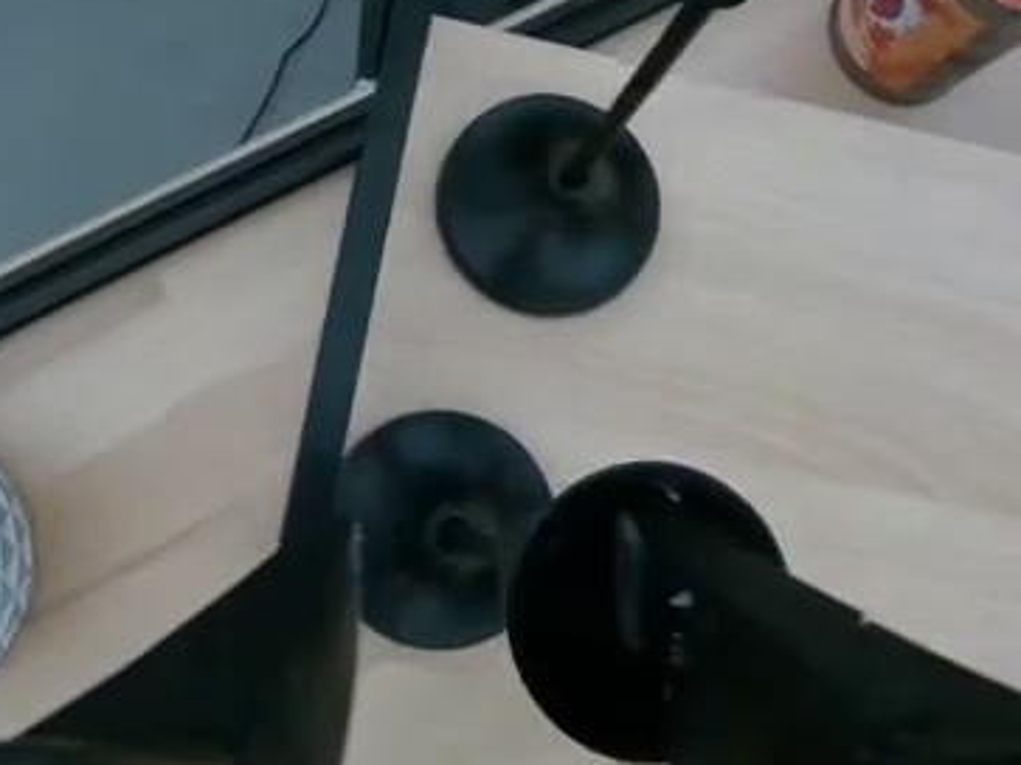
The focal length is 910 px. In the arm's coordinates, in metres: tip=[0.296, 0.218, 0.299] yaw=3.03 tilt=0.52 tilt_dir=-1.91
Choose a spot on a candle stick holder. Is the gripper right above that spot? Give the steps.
Candle stick holder: at (549, 187)
Where the gripper would land: (365, 535)
Error right in the picture: about 0.051 m
Error up in the picture: about 0.100 m
Picture right, in the arm's axes = (cos(yaw), sin(yaw)) = (cos(3.03), sin(3.03)) = (-0.994, 0.111)
Picture up, in the arm's axes = (-sin(yaw), cos(yaw)) = (-0.111, -0.994)
Move = error right * picture right + error up * picture up = 0.051 * (-0.994, 0.111) + 0.100 * (-0.111, -0.994) = (-0.062, -0.094) m
New position = tip + move = (0.296, 0.218) + (-0.062, -0.094) = (0.234, 0.124) m
Length of the move = sqrt((-0.062)^2 + (-0.094)^2) = 0.113 m
Lined up (within 0.02 m)? 0.113 >= 0.02, so no
